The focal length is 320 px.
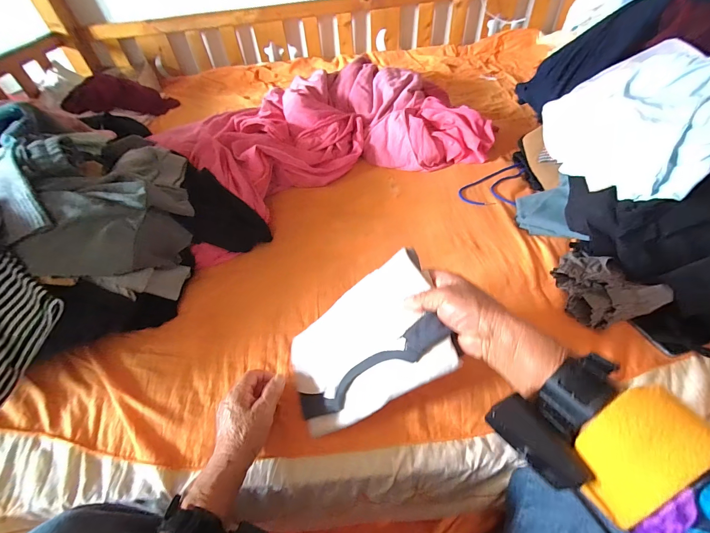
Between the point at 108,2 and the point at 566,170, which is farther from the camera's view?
the point at 108,2

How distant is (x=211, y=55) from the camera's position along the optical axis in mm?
1320

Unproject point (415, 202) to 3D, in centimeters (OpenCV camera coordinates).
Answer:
(13.6, -14.2, 72.0)

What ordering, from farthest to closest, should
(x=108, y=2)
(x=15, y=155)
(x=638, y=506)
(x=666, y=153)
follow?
(x=108, y=2) → (x=15, y=155) → (x=666, y=153) → (x=638, y=506)

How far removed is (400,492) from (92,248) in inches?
22.39

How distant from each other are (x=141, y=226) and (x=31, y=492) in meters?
0.379

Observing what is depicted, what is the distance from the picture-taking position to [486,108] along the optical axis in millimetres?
1011

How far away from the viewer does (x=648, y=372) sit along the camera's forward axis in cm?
43.8

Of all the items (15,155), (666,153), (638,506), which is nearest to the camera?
(638,506)

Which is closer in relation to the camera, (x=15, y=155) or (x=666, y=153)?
(x=666, y=153)

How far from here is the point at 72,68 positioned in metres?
1.258

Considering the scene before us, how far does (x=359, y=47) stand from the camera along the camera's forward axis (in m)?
1.360

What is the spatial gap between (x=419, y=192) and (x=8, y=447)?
802mm

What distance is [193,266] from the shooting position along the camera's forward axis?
622 mm

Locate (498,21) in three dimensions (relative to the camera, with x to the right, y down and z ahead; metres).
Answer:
(0.601, -1.026, 1.348)

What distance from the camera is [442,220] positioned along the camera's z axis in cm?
67.3

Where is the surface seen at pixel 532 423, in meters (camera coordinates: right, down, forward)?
(0.137, 0.120, 0.247)

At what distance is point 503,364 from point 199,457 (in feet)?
1.306

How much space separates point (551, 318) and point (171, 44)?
5.494 feet

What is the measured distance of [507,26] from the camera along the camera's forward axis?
137.2 cm

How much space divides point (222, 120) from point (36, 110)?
1.371ft

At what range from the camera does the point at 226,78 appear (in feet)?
4.422
